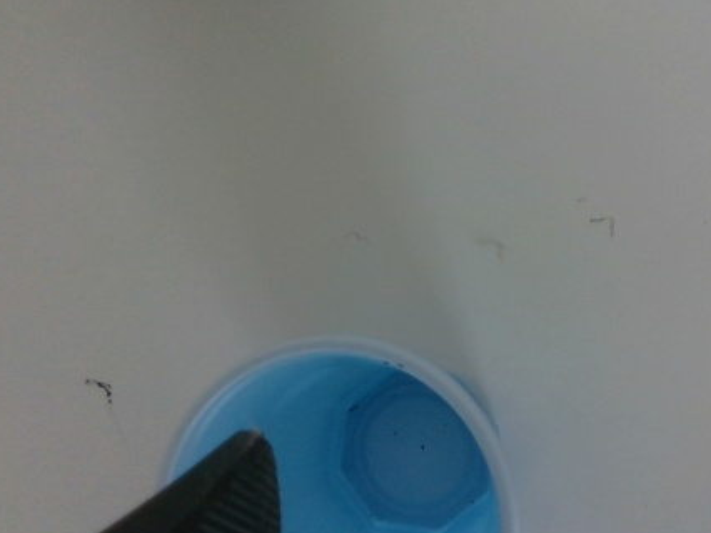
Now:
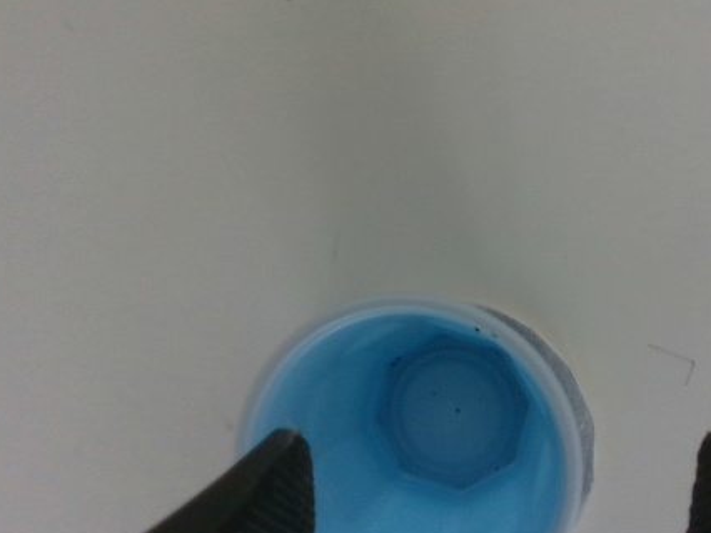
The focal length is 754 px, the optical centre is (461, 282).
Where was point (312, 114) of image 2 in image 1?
out of view
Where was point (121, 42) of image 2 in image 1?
out of view
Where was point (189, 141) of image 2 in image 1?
out of view
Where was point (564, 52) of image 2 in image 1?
out of view
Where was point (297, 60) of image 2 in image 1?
out of view
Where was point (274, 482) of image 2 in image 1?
on the gripper
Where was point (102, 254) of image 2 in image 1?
out of view
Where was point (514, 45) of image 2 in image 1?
out of view
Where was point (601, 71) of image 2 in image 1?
out of view
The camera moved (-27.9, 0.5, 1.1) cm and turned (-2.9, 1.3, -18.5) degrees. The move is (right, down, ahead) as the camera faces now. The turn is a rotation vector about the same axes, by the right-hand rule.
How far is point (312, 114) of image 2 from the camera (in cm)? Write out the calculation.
In image 1: out of view, so can't triangulate
Estimated depth: about 23.4 cm
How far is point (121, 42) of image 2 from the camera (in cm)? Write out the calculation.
In image 1: out of view, so can't triangulate
Estimated depth: about 24.3 cm
